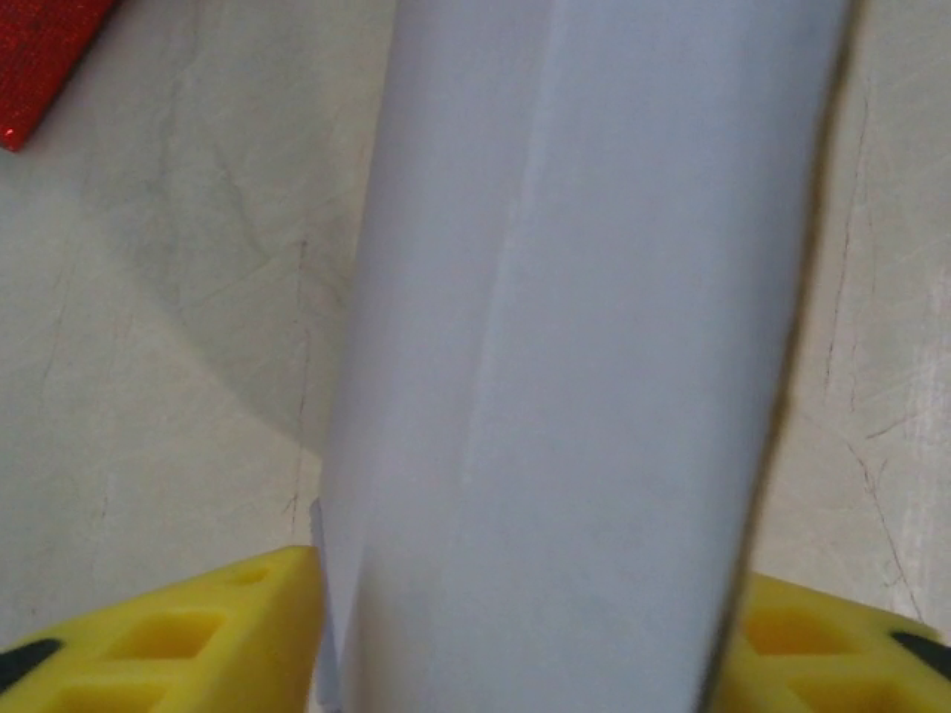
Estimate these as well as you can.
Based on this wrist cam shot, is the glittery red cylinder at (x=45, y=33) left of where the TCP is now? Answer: Yes
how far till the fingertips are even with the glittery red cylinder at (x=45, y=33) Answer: Around 22.5 centimeters
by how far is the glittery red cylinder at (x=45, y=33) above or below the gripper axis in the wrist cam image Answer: Up: 8.9 centimeters
